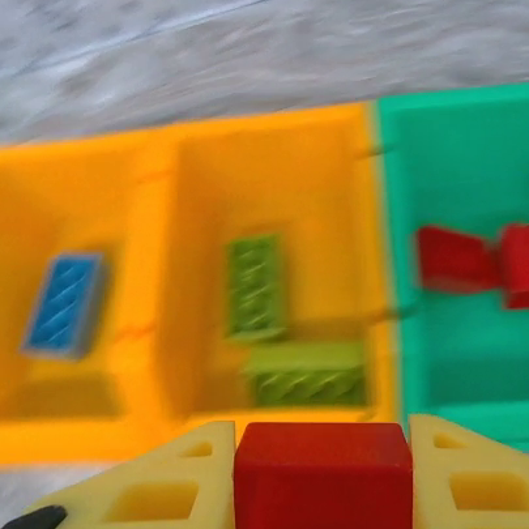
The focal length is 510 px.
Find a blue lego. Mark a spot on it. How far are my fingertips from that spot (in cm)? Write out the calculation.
Where the fingertips would meet: at (321, 448), depth ≈ 9.3 cm
Blue lego: at (59, 332), depth ≈ 30.8 cm
Forward = object depth - fingertip depth = 30.8 - 9.3 = 21.5 cm
Right of the fingertips ≈ -15.7 cm
Down from the fingertips ≈ 1.1 cm
Straight-line distance = √(forward² + right² + down²) = √(21.5² + (-15.7)² + 1.1²) = 26.6 cm
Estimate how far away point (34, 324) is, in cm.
31.0
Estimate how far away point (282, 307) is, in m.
0.297
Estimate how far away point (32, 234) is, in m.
0.335
